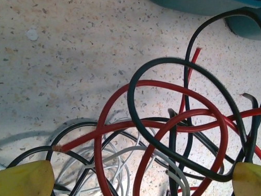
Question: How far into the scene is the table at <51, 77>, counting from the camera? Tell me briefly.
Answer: Looks like 14.5 cm.

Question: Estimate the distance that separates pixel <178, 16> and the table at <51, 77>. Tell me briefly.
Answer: Close to 15.6 cm.

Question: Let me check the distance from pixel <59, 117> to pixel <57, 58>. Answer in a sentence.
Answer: The distance is about 4.2 cm.

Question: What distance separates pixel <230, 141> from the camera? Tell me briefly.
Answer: Around 27.6 cm.

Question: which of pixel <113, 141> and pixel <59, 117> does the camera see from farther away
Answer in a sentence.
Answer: That would be pixel <113, 141>.

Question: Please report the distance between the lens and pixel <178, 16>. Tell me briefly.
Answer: About 22.4 cm from the camera.

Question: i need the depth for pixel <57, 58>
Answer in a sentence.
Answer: That's 14.8 cm.

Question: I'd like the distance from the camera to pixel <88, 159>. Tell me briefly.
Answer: 15.8 cm or so.

